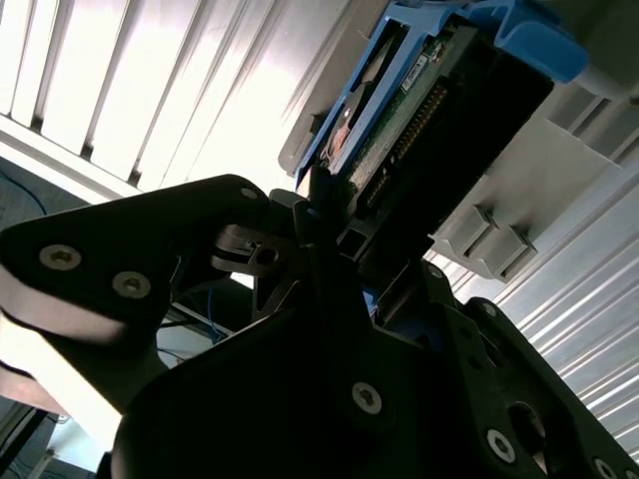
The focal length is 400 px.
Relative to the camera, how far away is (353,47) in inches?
9.83

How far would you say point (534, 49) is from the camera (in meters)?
0.090

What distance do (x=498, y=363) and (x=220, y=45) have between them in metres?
0.253

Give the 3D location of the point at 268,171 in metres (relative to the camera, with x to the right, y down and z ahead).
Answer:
(-0.039, -0.051, 0.305)

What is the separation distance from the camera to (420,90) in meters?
0.108

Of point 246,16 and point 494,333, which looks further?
point 246,16

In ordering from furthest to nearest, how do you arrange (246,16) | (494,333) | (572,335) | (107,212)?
1. (572,335)
2. (246,16)
3. (494,333)
4. (107,212)

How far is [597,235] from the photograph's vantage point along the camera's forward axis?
31.1 centimetres

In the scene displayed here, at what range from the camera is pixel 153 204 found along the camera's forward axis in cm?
9.4

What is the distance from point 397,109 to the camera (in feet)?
0.396

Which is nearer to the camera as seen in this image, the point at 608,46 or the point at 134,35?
the point at 608,46

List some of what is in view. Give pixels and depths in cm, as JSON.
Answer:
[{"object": "disk", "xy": [419, 100], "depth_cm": 10.6}]

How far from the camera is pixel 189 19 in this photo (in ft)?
0.837

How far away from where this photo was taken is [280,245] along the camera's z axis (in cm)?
11.4

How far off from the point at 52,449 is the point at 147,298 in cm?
230.3

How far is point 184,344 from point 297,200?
4.706 feet

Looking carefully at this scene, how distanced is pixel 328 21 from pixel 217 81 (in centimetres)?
8.6

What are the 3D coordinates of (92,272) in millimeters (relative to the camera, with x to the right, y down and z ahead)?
(-41, 6, 71)
